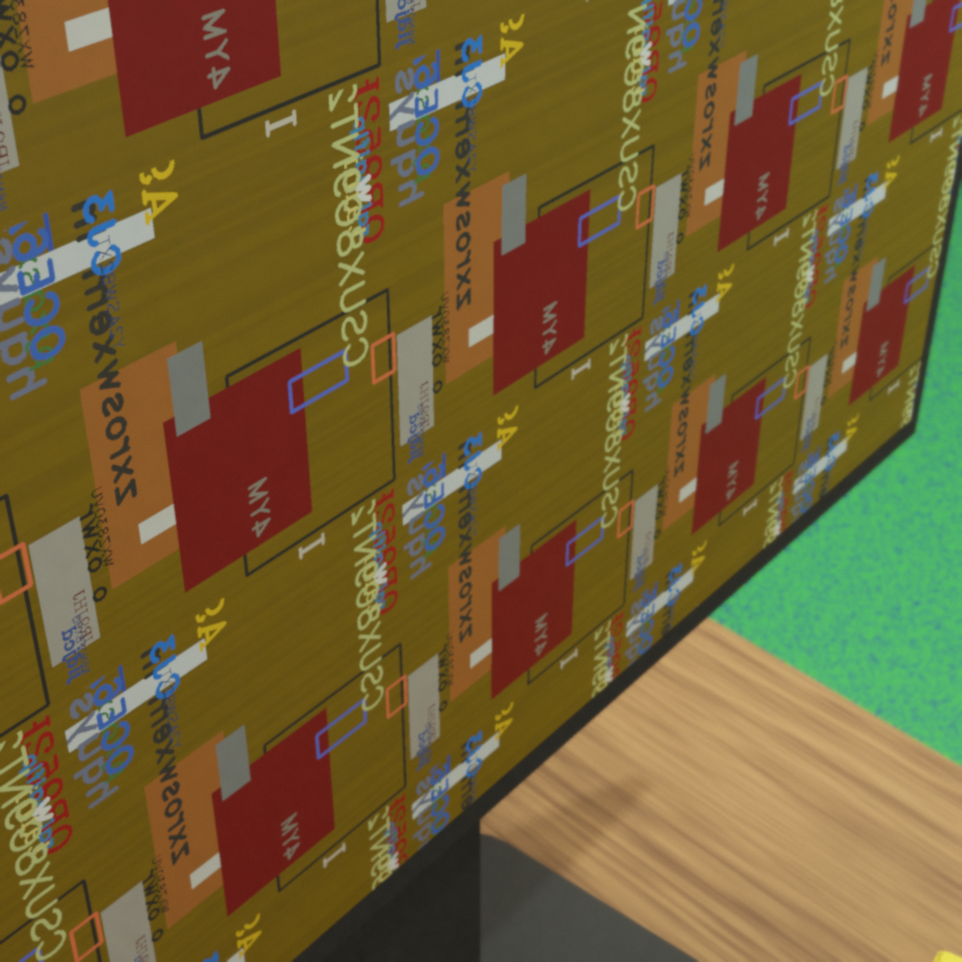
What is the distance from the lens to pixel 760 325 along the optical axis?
523mm

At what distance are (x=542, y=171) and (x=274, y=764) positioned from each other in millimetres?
158

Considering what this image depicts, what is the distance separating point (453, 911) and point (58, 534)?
26.1 cm

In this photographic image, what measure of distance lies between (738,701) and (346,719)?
36.4 centimetres

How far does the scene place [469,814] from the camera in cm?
49.4

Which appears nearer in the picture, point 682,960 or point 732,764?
point 682,960

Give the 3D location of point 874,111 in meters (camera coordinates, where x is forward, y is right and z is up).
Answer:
(0.531, 0.127, 0.119)

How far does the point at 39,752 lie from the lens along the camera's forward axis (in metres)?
0.335

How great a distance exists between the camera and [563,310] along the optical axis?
0.428m

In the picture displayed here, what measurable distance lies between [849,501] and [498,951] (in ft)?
4.773

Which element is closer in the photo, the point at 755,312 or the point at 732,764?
the point at 755,312

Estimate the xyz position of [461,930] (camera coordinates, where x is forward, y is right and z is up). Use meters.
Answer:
(0.540, -0.006, -0.148)

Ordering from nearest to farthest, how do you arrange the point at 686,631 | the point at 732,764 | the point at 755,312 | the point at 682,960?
the point at 755,312, the point at 686,631, the point at 682,960, the point at 732,764

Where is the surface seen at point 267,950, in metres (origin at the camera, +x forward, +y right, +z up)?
(0.432, -0.056, -0.123)

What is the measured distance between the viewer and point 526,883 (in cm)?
64.8

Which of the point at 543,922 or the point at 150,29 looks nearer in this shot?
the point at 150,29

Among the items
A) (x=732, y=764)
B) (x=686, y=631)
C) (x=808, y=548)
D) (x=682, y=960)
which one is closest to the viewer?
(x=686, y=631)

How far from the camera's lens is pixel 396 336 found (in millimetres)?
376

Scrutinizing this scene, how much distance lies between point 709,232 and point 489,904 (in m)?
0.295

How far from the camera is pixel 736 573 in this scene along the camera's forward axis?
0.585 meters

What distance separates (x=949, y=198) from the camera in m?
0.610

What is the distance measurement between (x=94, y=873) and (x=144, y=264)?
0.461 ft

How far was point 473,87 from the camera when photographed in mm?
364
